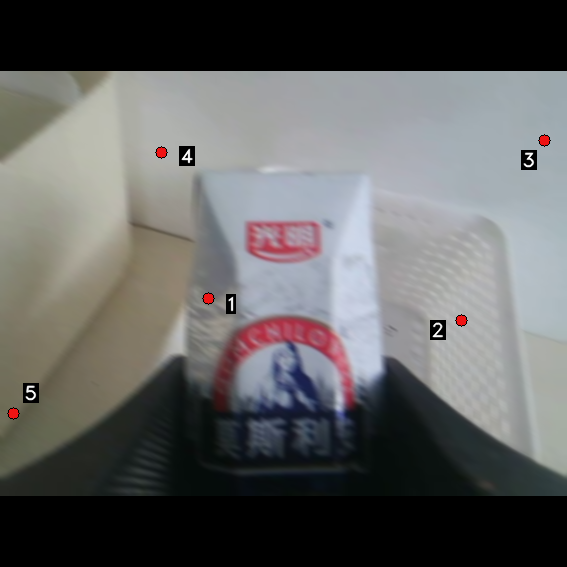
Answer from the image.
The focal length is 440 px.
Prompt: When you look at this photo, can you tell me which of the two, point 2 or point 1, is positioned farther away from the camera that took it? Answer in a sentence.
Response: Between point 2 and point 1, the object deeper in the scene is point 2.

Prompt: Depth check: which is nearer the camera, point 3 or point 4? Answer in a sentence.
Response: Between point 3 and point 4, the one more in the foreground is point 3.

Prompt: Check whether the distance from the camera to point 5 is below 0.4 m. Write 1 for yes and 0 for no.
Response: 1

